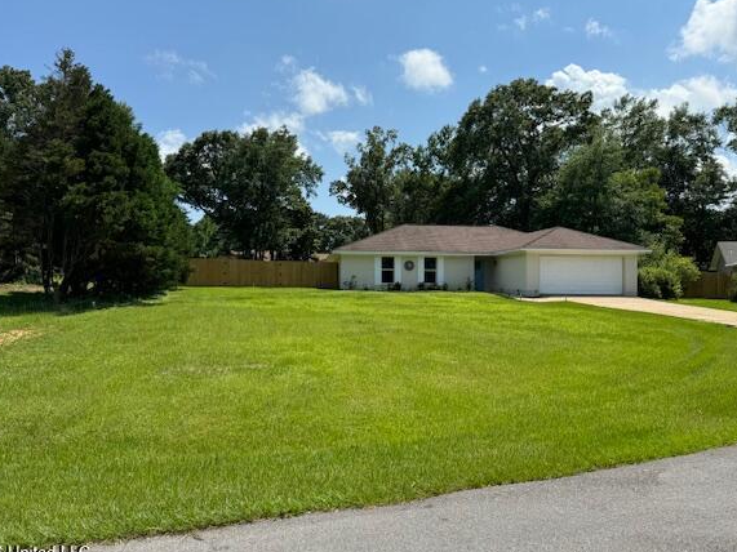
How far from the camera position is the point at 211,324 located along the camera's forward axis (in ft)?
42.3

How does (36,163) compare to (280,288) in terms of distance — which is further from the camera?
(280,288)

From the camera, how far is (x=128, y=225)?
18.0m

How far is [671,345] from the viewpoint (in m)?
11.1

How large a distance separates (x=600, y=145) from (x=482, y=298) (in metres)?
16.2

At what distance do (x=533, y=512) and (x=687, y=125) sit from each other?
179ft

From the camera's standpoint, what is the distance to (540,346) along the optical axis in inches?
419

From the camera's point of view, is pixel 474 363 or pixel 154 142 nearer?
pixel 474 363

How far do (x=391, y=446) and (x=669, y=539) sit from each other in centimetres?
231

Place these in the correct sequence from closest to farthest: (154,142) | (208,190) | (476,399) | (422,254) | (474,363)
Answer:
(476,399)
(474,363)
(154,142)
(422,254)
(208,190)

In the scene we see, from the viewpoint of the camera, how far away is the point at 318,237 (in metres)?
53.0

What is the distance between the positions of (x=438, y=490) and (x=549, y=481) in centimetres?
85

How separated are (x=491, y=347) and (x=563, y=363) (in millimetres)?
1550

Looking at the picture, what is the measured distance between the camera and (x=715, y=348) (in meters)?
10.6

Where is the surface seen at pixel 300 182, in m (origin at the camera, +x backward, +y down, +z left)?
(-48.52, -7.96, 5.81)

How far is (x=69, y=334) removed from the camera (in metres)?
11.2

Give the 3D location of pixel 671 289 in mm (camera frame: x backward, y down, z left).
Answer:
(-26596, 631, -14208)

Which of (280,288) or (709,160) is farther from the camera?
(709,160)

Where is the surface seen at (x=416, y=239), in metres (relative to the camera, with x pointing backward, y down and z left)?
(-30.52, -1.97, -2.56)

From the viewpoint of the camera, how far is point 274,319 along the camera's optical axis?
46.7 feet

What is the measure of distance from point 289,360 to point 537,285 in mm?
18090

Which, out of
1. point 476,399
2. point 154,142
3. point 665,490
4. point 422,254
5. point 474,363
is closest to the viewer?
point 665,490

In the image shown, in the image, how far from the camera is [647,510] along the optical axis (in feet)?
11.9
